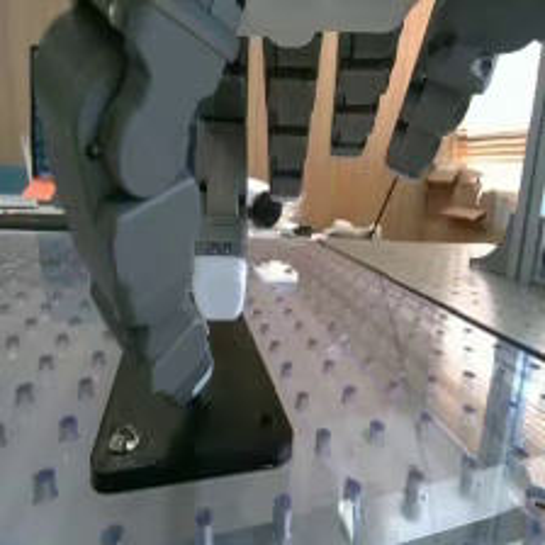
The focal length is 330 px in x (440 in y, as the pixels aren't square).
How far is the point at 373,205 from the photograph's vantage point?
3035mm

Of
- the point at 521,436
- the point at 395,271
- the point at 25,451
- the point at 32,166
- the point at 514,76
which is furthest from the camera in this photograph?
the point at 514,76

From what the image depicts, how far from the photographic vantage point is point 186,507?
0.101m

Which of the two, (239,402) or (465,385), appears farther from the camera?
(465,385)

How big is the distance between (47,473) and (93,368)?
0.064 metres

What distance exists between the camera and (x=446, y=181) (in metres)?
2.916

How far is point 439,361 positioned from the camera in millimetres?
197

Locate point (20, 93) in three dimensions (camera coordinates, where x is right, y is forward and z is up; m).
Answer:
(-1.762, 2.283, 0.925)

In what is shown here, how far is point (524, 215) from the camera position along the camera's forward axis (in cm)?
39.5

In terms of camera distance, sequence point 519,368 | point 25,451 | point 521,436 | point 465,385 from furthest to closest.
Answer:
point 519,368
point 465,385
point 521,436
point 25,451

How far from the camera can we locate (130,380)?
0.143 meters

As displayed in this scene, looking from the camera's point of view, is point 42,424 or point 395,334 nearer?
point 42,424

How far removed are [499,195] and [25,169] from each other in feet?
10.798

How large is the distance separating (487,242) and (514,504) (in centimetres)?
285.0

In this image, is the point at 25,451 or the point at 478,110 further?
the point at 478,110

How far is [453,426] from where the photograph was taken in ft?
0.470

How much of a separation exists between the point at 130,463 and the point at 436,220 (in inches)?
131.00

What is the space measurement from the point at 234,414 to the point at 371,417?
61mm

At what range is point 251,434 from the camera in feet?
0.394

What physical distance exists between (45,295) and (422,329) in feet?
0.928

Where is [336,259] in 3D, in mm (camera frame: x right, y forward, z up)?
(80, 439, 12)

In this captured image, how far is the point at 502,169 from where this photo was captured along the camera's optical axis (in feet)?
8.314

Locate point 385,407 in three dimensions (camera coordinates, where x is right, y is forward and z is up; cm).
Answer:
(5.0, 15.3, -4.7)
